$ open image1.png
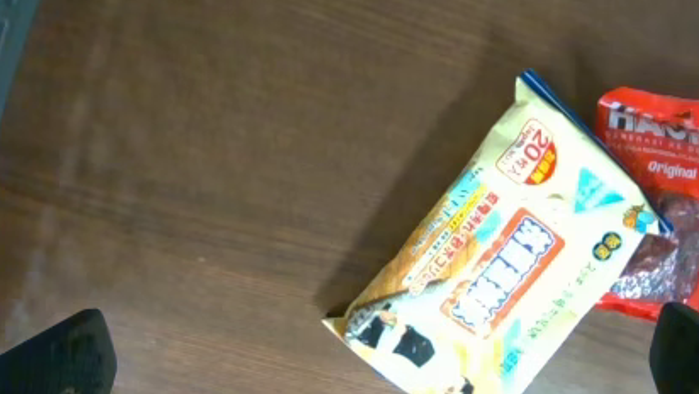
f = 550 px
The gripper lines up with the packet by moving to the right.
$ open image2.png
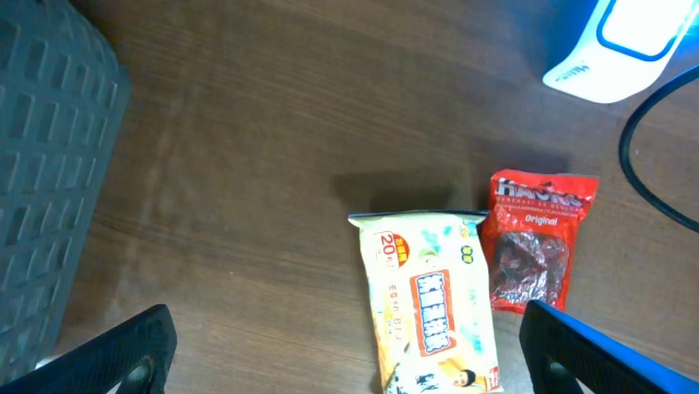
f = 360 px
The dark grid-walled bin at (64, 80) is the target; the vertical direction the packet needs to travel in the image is up.
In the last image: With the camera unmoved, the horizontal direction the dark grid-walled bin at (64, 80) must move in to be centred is right.
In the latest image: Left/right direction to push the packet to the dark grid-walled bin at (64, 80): left.
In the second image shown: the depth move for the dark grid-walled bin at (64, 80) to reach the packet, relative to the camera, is farther
